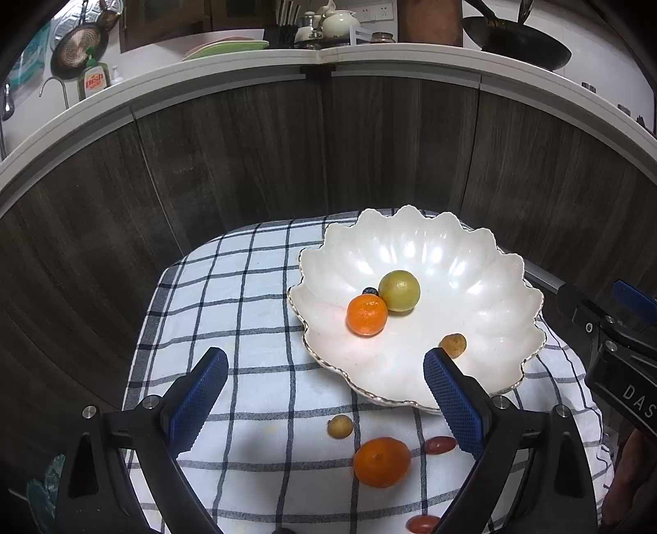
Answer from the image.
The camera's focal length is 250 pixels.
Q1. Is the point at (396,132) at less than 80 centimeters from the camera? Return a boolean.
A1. True

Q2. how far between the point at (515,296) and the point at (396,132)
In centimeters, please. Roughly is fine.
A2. It comes to 41 centimeters.

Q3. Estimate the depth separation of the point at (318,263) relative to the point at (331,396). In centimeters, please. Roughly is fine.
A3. About 7 centimeters further away.

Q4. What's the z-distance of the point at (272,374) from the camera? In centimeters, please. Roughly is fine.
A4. 25 centimeters or so.

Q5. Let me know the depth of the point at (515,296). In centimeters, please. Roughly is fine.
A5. It's about 24 centimeters away.

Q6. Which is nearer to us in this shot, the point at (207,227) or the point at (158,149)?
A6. Looks like the point at (158,149).

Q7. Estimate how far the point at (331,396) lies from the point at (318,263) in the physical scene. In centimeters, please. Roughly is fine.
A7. Best guess: 15 centimeters.

